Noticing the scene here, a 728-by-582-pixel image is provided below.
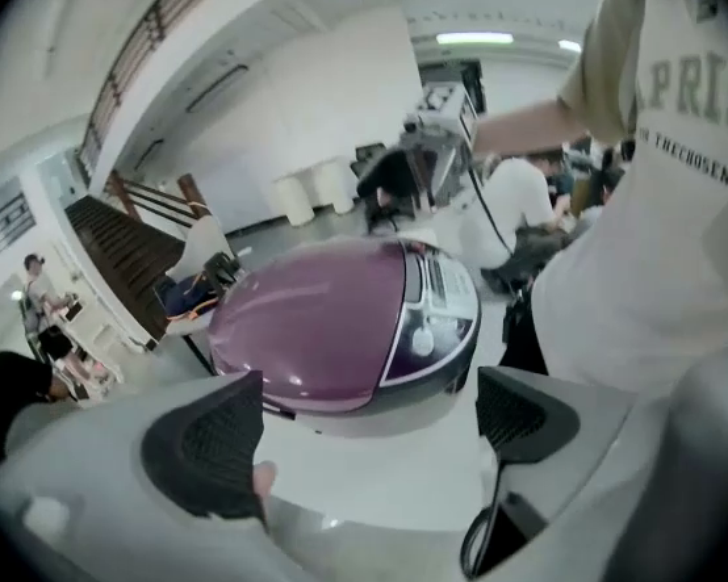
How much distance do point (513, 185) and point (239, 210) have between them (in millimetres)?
4125

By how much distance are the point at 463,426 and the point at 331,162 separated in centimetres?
282.2

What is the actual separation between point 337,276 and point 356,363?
9.2 cm

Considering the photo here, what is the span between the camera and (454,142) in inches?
7.95

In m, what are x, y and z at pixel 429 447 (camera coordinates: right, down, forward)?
(0.096, 0.239, 0.252)

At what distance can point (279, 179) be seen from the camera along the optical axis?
2398 mm

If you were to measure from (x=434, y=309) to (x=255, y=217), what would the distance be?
4071 millimetres

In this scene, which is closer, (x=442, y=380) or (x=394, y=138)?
(x=442, y=380)

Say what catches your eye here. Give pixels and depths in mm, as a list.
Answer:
- cooker (339,325): 166 mm

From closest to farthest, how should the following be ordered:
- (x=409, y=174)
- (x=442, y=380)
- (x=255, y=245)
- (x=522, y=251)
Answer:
(x=442, y=380) < (x=409, y=174) < (x=522, y=251) < (x=255, y=245)

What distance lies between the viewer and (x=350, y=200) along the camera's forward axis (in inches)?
104.78

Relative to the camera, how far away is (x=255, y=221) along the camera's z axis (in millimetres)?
3405

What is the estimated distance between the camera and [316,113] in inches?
81.78

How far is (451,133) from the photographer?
20.6 centimetres

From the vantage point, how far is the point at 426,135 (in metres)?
0.221

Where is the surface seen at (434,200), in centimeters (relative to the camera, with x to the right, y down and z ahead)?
(7.6, -9.8, 19.4)

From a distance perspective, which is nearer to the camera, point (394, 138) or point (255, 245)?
point (394, 138)

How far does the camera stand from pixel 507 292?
127.4 cm
